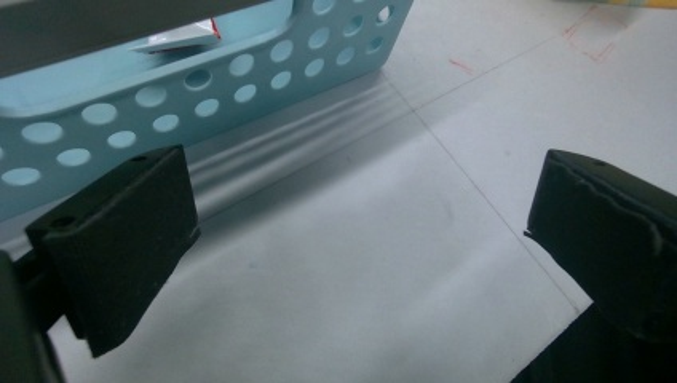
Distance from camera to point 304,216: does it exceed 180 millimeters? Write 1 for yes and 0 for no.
0
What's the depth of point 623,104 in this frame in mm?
Approximately 183 millimeters
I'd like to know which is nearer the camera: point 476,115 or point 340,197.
Point 340,197
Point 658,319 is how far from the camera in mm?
Approximately 60 millimeters
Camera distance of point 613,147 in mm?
Approximately 170 millimeters
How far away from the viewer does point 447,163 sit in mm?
Approximately 155 millimeters
